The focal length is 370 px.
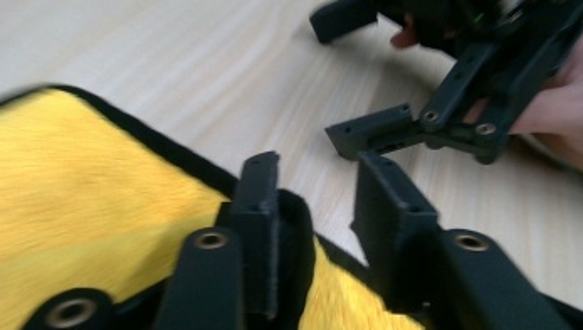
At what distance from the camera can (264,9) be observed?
249mm

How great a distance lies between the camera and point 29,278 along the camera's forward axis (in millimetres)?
115

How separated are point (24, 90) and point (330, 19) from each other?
17.2cm

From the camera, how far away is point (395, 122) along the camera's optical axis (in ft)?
0.534

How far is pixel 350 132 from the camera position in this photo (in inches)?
6.64

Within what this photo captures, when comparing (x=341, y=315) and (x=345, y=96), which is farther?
(x=345, y=96)

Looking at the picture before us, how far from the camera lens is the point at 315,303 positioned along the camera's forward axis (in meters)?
0.138

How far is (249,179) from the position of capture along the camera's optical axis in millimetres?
86

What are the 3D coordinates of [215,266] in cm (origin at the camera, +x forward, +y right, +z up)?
(6.2, -1.3, -1.7)

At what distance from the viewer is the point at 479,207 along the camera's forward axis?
8.12 inches

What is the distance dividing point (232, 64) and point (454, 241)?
0.551 ft

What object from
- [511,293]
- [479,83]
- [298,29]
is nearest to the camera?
[511,293]

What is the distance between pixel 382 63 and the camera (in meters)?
0.260

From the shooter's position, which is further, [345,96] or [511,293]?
[345,96]

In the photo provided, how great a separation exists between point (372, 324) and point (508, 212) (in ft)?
0.395

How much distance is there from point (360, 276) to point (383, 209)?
0.081 metres

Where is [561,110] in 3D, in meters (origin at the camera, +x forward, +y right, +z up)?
(0.177, 0.131, 0.026)

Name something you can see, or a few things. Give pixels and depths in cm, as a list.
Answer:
- yellow cloth [31,184]: 12.6 cm
